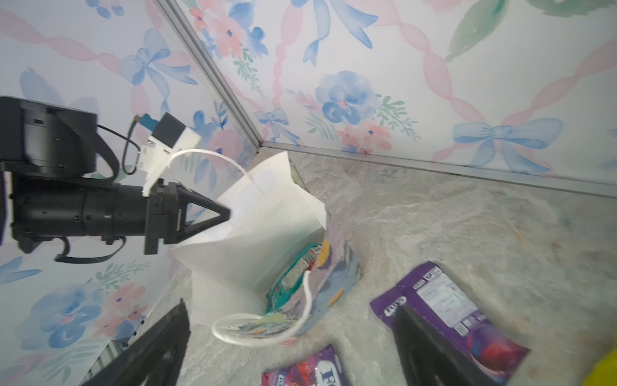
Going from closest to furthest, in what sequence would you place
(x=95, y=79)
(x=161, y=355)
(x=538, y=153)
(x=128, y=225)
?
(x=161, y=355), (x=128, y=225), (x=538, y=153), (x=95, y=79)

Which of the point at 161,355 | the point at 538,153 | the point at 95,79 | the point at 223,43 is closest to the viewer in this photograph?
the point at 161,355

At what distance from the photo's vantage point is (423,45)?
0.358 meters

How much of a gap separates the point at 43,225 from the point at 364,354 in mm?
457

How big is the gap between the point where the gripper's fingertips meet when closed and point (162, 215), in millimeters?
208

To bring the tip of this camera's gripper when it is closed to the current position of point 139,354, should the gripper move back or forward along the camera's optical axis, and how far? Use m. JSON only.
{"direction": "back", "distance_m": 0.030}

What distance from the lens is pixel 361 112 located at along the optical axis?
52.0 cm

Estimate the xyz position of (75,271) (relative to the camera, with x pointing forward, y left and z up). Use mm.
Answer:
(508, 509, -171)

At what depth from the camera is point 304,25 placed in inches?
17.05

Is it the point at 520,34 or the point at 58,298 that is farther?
the point at 58,298

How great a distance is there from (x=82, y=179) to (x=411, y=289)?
481 millimetres

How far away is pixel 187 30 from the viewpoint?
58.1 cm

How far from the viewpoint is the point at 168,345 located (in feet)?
0.249

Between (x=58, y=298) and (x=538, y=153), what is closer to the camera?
(x=538, y=153)

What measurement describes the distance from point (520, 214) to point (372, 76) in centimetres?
35.8

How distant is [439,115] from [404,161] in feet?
0.425

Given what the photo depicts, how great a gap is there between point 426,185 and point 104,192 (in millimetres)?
557

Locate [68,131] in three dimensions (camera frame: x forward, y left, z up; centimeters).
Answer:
(20.5, 21.1, 5.5)

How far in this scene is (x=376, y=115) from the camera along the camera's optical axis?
504 millimetres

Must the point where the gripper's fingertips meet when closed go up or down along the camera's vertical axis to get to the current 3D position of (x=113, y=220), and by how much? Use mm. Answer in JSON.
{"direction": "up", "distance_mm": 22}

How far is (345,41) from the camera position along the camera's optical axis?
1.365 feet

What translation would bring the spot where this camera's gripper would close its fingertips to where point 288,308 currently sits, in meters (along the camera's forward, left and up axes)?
(0.118, 0.003, -0.056)

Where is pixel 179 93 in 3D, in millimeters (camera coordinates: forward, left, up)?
(618, 320, 268)

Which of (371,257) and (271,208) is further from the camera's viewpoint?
(371,257)

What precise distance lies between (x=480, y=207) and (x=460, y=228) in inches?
2.21

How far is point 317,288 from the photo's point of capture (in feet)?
0.784

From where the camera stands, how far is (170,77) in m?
0.591
